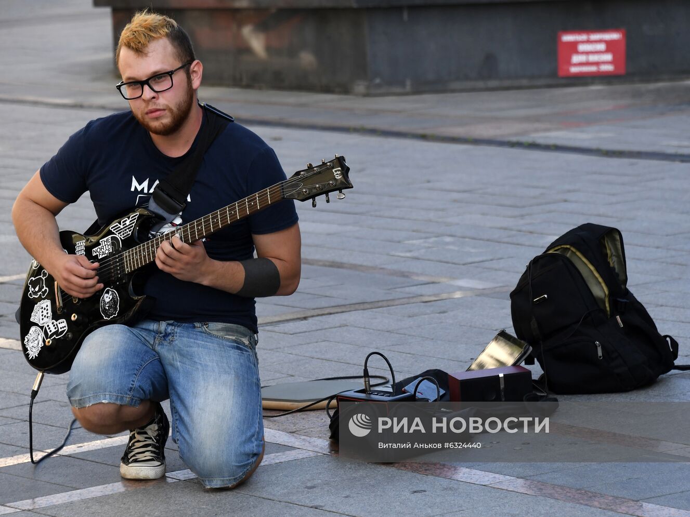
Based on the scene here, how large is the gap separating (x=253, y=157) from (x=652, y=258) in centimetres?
707

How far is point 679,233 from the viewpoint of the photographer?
16.6 metres

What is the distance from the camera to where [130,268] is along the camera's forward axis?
8318 millimetres

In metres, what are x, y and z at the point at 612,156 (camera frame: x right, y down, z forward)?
(2.68, -1.03, 23.55)

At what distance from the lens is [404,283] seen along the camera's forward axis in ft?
47.1

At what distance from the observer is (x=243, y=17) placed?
35.7m

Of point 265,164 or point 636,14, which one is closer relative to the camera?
point 265,164

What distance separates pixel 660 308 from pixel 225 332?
15.3 feet

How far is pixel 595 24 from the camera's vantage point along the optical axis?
35416mm

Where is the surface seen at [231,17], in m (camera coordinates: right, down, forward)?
(-1.73, -3.69, 35.93)

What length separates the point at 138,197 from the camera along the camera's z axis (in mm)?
8482

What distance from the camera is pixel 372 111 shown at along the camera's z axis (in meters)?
31.1

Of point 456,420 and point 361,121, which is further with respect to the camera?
point 361,121

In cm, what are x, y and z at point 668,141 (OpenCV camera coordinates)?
(345, -125, 2502)

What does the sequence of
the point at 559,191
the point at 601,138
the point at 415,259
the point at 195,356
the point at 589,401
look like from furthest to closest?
the point at 601,138, the point at 559,191, the point at 415,259, the point at 589,401, the point at 195,356

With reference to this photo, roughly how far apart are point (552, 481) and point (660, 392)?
209 cm

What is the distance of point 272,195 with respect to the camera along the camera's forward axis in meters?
7.78

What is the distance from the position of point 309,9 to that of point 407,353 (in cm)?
2368

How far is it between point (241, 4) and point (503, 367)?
25934mm

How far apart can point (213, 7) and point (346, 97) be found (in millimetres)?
3045

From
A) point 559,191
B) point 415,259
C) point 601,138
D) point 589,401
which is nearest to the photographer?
point 589,401

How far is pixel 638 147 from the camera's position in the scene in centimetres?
2429

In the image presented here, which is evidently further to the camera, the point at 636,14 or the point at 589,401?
the point at 636,14
